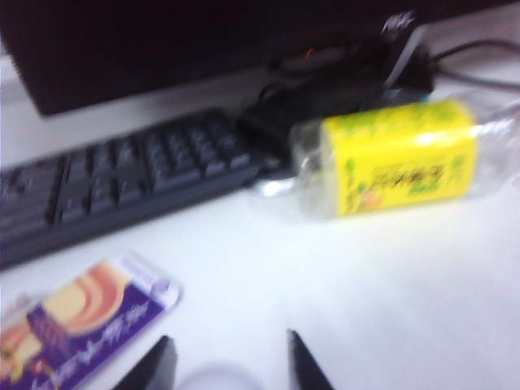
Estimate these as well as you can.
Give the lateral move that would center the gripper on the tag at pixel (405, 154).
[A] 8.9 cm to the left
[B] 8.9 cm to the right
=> [B] 8.9 cm to the right
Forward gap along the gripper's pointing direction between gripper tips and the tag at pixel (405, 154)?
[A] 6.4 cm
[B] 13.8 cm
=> [B] 13.8 cm
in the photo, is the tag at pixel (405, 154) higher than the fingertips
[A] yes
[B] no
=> [A] yes
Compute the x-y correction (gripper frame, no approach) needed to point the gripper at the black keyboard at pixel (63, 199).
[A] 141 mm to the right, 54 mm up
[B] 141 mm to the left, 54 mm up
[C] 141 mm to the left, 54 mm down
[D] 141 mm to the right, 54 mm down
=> [C] 141 mm to the left, 54 mm down
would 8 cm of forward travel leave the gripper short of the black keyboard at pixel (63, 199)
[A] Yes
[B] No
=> [A] Yes
